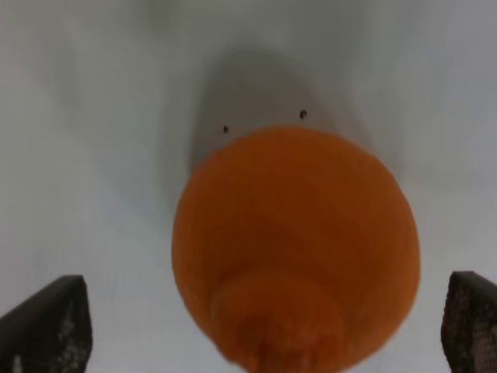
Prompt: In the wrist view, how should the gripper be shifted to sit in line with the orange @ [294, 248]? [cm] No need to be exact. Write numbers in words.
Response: right one centimetre; up one centimetre

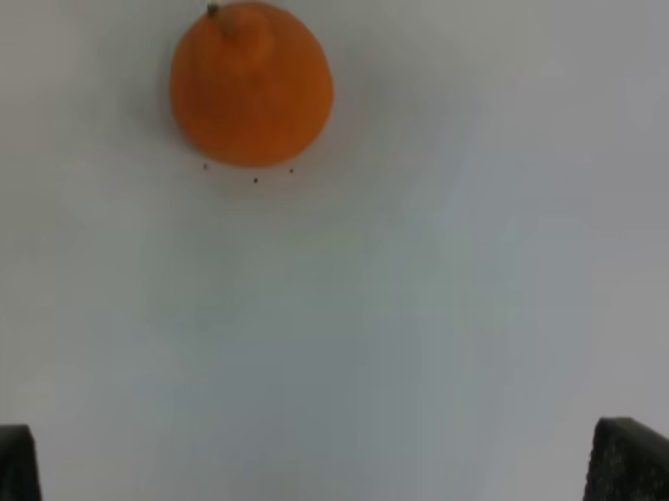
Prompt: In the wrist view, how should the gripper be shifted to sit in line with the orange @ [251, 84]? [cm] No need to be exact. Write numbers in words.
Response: left two centimetres; up three centimetres

